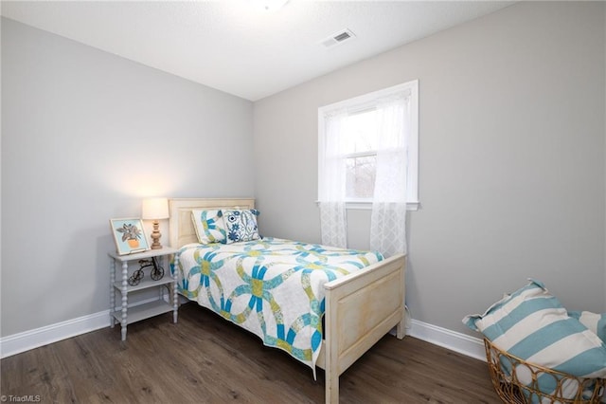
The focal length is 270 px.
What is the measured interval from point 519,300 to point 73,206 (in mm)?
3437

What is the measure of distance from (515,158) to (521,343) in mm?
1208

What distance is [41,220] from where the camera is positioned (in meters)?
2.20

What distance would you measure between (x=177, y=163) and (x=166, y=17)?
4.75 ft

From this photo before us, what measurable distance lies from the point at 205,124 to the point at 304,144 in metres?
1.26

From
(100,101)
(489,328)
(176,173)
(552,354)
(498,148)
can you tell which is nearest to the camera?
(552,354)

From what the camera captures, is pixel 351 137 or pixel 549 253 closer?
pixel 549 253

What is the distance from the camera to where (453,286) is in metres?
2.16

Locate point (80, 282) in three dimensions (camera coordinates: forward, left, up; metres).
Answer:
(2.39, 2.00, -0.72)

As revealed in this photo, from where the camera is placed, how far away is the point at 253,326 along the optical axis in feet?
6.48

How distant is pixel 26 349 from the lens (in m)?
2.10

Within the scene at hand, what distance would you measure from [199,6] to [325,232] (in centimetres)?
224

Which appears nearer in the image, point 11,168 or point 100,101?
point 11,168

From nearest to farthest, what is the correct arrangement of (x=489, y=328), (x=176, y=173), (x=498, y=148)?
(x=489, y=328), (x=498, y=148), (x=176, y=173)

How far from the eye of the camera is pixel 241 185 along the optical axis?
12.3 ft

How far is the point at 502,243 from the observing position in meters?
1.95

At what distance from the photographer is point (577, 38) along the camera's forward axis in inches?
66.3

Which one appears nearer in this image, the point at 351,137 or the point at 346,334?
the point at 346,334

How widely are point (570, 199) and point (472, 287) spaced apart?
87 centimetres

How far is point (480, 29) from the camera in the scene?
2.03 m

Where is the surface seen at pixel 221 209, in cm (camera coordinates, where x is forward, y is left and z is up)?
(324, 100, -9)

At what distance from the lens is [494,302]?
1.97 metres

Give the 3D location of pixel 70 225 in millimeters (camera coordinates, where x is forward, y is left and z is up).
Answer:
(2338, 2039, -203)
